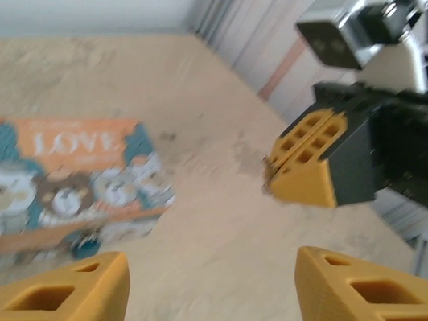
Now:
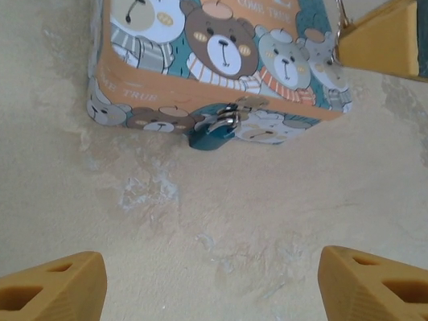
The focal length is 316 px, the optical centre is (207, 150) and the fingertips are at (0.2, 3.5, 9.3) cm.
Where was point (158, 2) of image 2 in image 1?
[14, 186]
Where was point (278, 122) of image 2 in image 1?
[129, 225]
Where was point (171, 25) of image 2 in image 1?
[25, 198]
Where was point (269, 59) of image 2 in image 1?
[102, 192]
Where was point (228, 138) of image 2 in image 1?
[96, 247]
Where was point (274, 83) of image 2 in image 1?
[107, 207]
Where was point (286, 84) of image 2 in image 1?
[116, 204]
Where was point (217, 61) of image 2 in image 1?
[61, 209]
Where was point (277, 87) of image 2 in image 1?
[109, 209]
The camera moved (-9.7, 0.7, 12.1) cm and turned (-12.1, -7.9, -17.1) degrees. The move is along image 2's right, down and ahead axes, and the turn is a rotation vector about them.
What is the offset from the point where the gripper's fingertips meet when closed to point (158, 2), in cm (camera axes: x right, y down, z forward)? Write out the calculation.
In image 1: (14, 186)
Lens distortion: small
Without the rotation = (14, 186) rotated by (12.1, 7.9, 17.1) degrees = (74, 71)
Parallax in x = 74 - 158 = -84 px
Pixels from centre = 74 - 207 = -133 px
Depth = (focal length · move right - pixels from centre · move ahead) / parallax = (316 · (-9.7) - (-133) · 12.1) / (-84) = (-3065.2 - (-1609.3)) / (-84) = -1455.9 / (-84) = 17.3 cm
Right of the camera = (x - centre x) · depth / focal length = (158 - 207) · 17.3 / 316 = -2.7 cm
Down from the camera = (y - centre y) · depth / focal length = (2 - 150) · 17.3 / 316 = -8.1 cm
Offset = (right, down, depth) - fingertips = (-2.7, -8.1, 17.3) - (0.2, 3.5, 9.3) = (-2.9, -11.6, 8.0) cm
Is that point where the fingertips would close? no
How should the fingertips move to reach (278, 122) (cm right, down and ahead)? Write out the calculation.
In image 1: (129, 225)
Lens distortion: small
Without the rotation = (129, 225) rotated by (12.1, 7.9, 17.1) degrees = (167, 138)
Parallax in x = 167 - 278 = -111 px
Pixels from centre = 167 - 207 = -40 px
Depth = (focal length · move right - pixels from centre · move ahead) / parallax = (316 · (-9.7) - (-40) · 12.1) / (-111) = (-3065.2 - (-484)) / (-111) = -2581.2 / (-111) = 23.3 cm
Right of the camera = (x - centre x) · depth / focal length = (278 - 207) · 23.3 / 316 = 5.2 cm
Down from the camera = (y - centre y) · depth / focal length = (122 - 150) · 23.3 / 316 = -2.1 cm
Offset = (right, down, depth) - fingertips = (5.2, -2.1, 23.3) - (0.2, 3.5, 9.3) = (5.0, -5.6, 14.0) cm
Is that point where the fingertips would close? no
